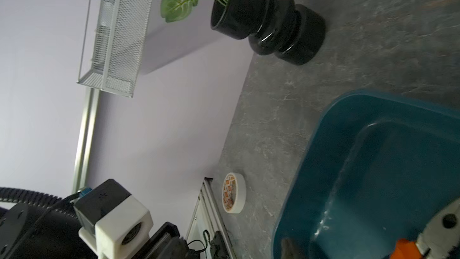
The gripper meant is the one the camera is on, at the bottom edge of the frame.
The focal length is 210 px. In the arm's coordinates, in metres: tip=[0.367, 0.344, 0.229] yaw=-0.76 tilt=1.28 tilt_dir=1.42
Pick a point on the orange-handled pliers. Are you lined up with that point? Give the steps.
Orange-handled pliers: pixel (438, 239)
Where the gripper would land if lowered vertically: (446, 247)
Error right in the image ≈ -0.003 m
Error up in the image ≈ 0.006 m
Image right, in the arm's axes = (cos(yaw), sin(yaw)) = (cos(-0.76), sin(-0.76)) = (0.725, -0.689)
Image up, in the arm's axes = (-sin(yaw), cos(yaw)) = (0.689, 0.725)
Move = error right × image right + error up × image up = -0.003 × (0.725, -0.689) + 0.006 × (0.689, 0.725) = (0.002, 0.006) m
Target = tip + move = (0.367, 0.344) + (0.002, 0.006) = (0.369, 0.350) m
Distance to move = √(0.002² + 0.006²) = 0.006 m
Lined up (within 0.02 m)? 0.006 < 0.02, so yes
